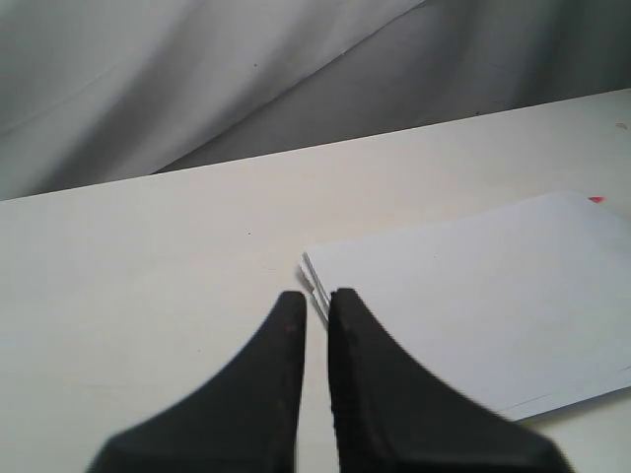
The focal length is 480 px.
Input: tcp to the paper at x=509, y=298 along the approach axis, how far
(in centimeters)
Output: Approx. 25.6 centimeters.
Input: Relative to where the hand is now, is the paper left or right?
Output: Right.
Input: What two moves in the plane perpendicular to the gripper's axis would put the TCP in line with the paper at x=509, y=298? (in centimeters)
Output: 16.1 centimeters to the right / 13.6 centimeters down.
